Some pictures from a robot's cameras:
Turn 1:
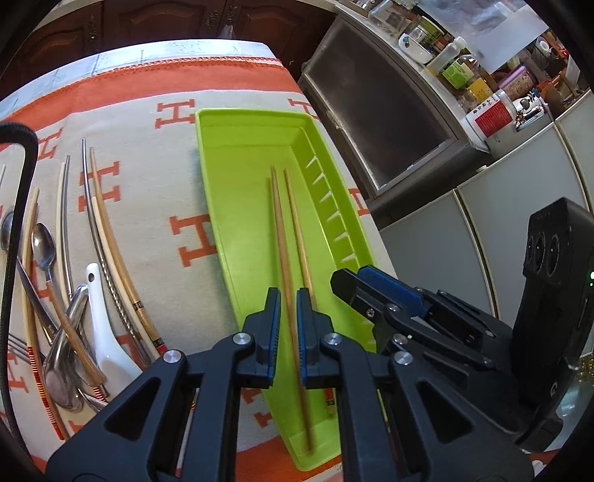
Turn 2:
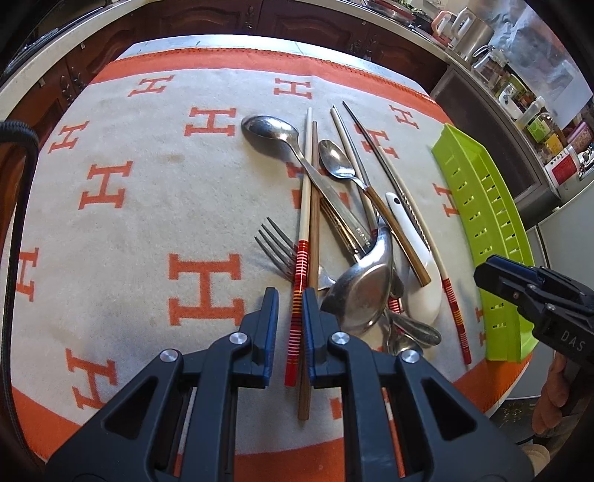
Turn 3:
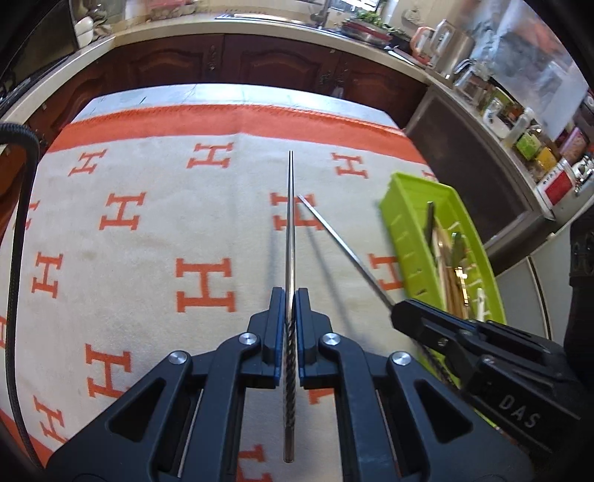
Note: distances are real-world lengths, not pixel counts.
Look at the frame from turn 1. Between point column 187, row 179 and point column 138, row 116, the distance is 0.118 m.
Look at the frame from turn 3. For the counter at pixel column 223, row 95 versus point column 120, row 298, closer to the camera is point column 120, row 298.
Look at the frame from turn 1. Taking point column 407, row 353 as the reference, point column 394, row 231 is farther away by 0.616 m.
